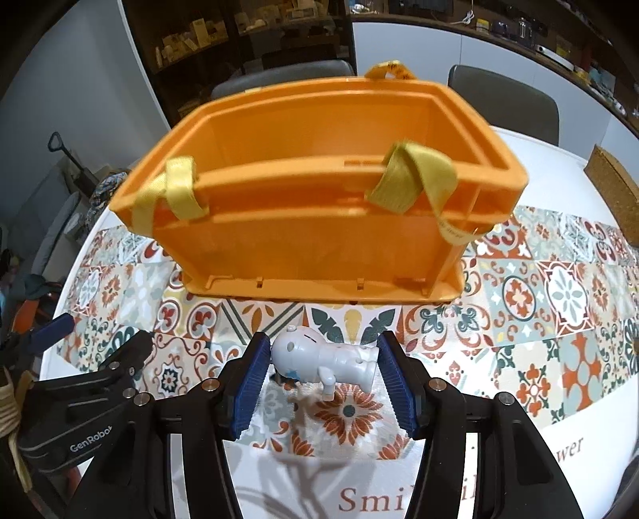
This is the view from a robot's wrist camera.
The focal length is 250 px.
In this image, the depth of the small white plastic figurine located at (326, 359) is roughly 4 inches.
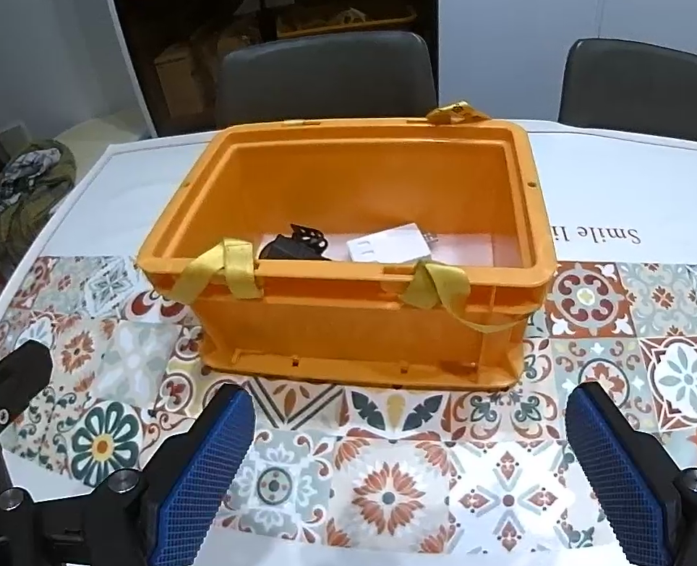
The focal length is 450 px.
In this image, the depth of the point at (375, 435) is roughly 14 inches.
